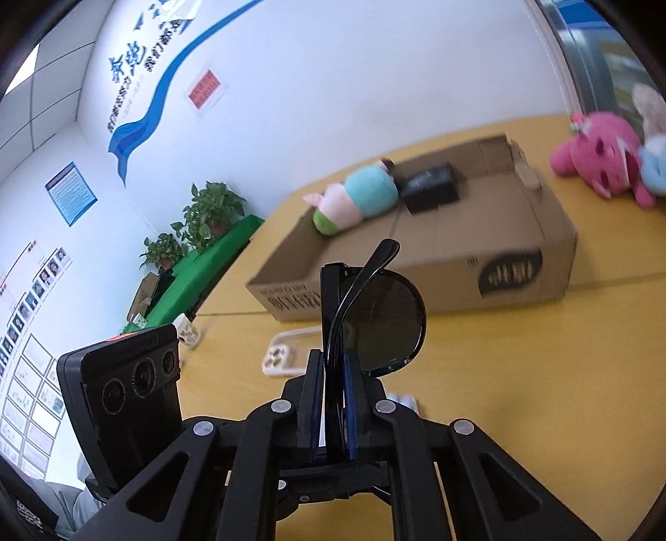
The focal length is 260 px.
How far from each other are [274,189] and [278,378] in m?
1.136

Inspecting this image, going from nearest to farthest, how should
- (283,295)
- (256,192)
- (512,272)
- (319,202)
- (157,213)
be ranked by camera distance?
(512,272)
(283,295)
(319,202)
(256,192)
(157,213)

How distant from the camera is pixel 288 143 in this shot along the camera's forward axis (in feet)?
3.337

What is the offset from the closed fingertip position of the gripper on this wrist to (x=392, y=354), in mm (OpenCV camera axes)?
(31, -2, 3)

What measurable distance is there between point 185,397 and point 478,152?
30.88 inches

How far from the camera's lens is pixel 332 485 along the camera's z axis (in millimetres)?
100

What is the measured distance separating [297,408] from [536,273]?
0.245 meters

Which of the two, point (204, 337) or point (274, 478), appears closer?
point (274, 478)

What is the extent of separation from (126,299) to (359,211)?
2395mm

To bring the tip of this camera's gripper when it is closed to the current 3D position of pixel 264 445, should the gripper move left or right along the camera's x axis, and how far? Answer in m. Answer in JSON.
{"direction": "left", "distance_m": 0.020}

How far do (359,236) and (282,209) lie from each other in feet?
2.190

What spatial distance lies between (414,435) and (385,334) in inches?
2.84

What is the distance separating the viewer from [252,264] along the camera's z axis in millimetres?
751

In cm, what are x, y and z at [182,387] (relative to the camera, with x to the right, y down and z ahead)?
(-33.7, 22.1, 47.6)

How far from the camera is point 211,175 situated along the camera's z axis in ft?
4.273

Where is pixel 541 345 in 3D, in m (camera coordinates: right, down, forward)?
(0.202, 0.054, 0.183)

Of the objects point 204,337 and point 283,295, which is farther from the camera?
point 204,337

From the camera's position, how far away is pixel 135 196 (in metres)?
1.726

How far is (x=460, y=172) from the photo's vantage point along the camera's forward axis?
442mm

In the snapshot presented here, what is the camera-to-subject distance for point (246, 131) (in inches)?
39.93

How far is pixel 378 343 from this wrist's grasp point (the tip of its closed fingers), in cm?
2.5

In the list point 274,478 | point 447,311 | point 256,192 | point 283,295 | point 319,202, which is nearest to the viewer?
point 274,478

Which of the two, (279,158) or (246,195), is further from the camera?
(246,195)

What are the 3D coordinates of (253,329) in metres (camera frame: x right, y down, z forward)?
(-0.155, 0.078, 0.484)

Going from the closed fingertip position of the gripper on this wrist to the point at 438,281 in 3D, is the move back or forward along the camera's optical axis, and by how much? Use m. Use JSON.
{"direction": "forward", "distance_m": 0.124}

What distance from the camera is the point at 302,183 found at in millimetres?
1170

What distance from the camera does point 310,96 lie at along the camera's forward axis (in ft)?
2.649
